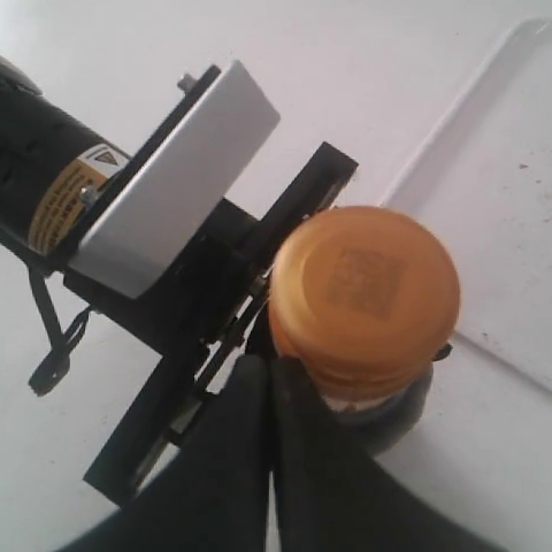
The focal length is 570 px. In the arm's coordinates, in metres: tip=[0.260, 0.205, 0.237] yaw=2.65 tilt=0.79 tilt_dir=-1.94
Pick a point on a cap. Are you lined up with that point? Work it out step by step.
Cap: at (363, 293)
Going straight down, the gripper lands at: (299, 471)
Error right in the image ≈ 0.022 m
Error up in the image ≈ 0.020 m
Image right, in the arm's axes = (cos(yaw), sin(yaw)) = (cos(2.65), sin(2.65)) = (-0.882, 0.472)
Image up, in the arm's axes = (-sin(yaw), cos(yaw)) = (-0.472, -0.882)
Move = error right × image right + error up × image up = 0.022 × (-0.882, 0.472) + 0.020 × (-0.472, -0.882) = (-0.029, -0.007) m
Target = tip + move = (0.260, 0.205) + (-0.029, -0.007) = (0.231, 0.198) m
Length of the move = √((-0.029)² + (-0.007)²) = 0.030 m
Lined up (within 0.02 m)? 0.030 ≥ 0.02, so no
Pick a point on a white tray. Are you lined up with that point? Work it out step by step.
White tray: at (541, 196)
Going straight down, the gripper lands at: (299, 471)
Error right in the image ≈ 0.170 m
Error up in the image ≈ 0.178 m
Image right, in the arm's axes = (cos(yaw), sin(yaw)) = (cos(2.65), sin(2.65)) = (-0.882, 0.472)
Image up, in the arm's axes = (-sin(yaw), cos(yaw)) = (-0.472, -0.882)
Move = error right × image right + error up × image up = 0.170 × (-0.882, 0.472) + 0.178 × (-0.472, -0.882) = (-0.234, -0.077) m
Target = tip + move = (0.260, 0.205) + (-0.234, -0.077) = (0.026, 0.128) m
Length of the move = √((-0.234)² + (-0.077)²) = 0.246 m
Lined up (within 0.02 m)? 0.246 ≥ 0.02, so no
